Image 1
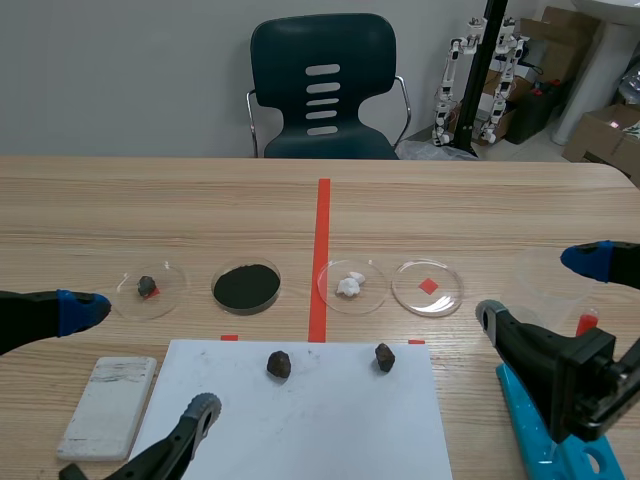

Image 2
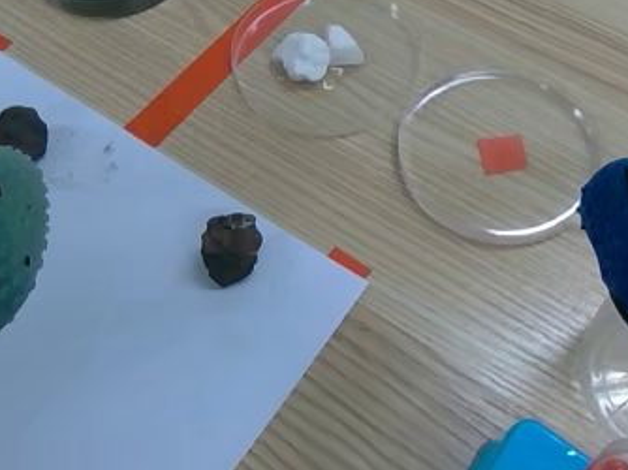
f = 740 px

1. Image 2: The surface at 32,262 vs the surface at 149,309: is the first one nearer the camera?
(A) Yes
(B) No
(A)
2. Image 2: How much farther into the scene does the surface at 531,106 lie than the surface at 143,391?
5 centimetres.
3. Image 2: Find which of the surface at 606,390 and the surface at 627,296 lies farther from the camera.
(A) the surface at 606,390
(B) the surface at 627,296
(A)
